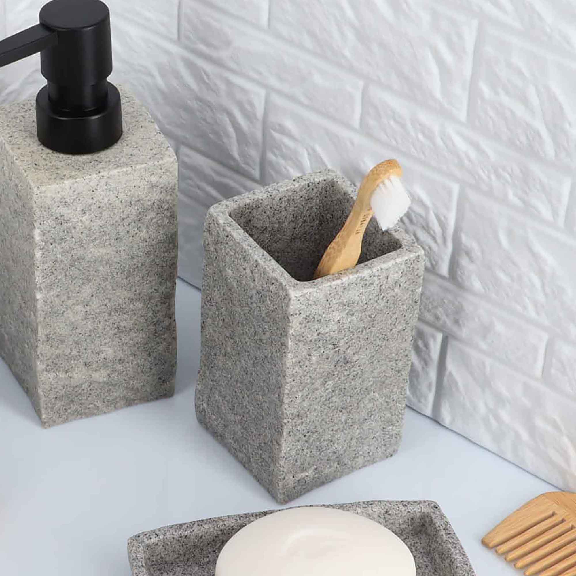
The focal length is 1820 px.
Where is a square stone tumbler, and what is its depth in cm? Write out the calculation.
Location: (304, 336)
Edges: (299, 177), (308, 488)
Size in the image = √((308 - 299)² + (488 - 177)²) = 311 px
Real size ≈ 14.1 cm
Distance from the camera = focal length · real size / size in the image = 1820 · 14.1 / 311 = 82.5 cm
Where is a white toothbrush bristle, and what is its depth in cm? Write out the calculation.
Location: (389, 202)
Edges: (384, 229), (395, 176)
Size in the image = √((395 - 384)² + (229 - 176)²) = 54 px
Real size ≈ 2.3 cm
Distance from the camera = focal length · real size / size in the image = 1820 · 2.3 / 54 = 77.5 cm
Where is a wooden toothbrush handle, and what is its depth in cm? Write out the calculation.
Location: (345, 243)
Edges: (316, 279), (368, 205)
Size in the image = √((368 - 316)² + (279 - 205)²) = 90 px
Real size ≈ 4.0 cm
Distance from the camera = focal length · real size / size in the image = 1820 · 4.0 / 90 = 80.9 cm
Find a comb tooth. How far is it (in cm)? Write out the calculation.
Location: (519, 522)
Edges: (483, 543), (550, 503)
Size in the image = √((550 - 483)² + (543 - 503)²) = 78 px
Real size ≈ 3.5 cm
Distance from the camera = focal length · real size / size in the image = 1820 · 3.5 / 78 = 81.7 cm
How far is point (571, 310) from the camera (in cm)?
80.8
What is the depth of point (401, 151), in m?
0.839
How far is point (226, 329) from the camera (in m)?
0.837
